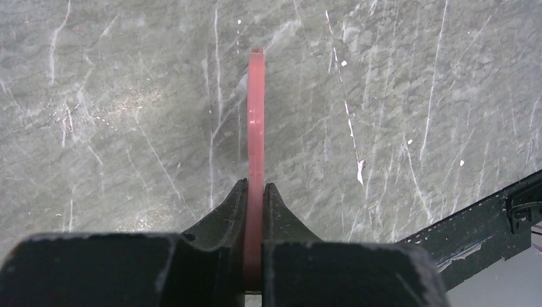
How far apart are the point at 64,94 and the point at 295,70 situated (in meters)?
0.222

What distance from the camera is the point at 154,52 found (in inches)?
10.16

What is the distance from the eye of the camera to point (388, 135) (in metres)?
0.356

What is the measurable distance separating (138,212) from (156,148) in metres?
0.067

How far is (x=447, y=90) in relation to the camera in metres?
0.376

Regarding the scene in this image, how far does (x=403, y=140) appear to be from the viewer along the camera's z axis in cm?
36.4

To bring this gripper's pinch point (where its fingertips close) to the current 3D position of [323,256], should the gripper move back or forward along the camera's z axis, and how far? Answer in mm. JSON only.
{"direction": "back", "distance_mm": 116}

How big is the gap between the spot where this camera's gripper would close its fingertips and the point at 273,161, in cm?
16.2

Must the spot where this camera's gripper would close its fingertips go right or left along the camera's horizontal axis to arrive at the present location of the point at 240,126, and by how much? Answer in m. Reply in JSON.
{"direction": "left", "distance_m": 0.026}

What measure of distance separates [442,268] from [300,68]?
1.203ft

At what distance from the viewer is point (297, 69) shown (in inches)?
11.98

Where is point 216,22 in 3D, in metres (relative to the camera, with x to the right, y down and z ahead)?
(-0.053, -0.131, 0.272)

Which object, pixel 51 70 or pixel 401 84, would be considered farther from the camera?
pixel 401 84

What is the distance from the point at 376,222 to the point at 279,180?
15.5 cm

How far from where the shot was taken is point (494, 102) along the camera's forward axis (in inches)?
16.06

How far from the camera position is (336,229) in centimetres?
35.0

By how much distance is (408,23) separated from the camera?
1.120ft

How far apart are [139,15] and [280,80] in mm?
148

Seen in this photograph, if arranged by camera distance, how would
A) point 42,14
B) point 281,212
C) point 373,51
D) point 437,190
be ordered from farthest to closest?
1. point 437,190
2. point 373,51
3. point 42,14
4. point 281,212

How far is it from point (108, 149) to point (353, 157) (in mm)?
269

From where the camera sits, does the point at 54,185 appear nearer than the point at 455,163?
Yes

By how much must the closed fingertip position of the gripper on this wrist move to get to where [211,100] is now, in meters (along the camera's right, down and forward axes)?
(-0.054, -0.073, 0.131)

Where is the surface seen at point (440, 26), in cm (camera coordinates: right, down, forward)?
(22.3, -16.9, 35.8)

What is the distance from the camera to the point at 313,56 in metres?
0.308

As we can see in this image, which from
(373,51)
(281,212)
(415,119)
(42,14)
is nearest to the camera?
(281,212)

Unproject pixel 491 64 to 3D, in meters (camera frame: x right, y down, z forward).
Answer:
(0.321, -0.131, 0.395)

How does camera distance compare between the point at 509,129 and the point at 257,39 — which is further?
the point at 509,129
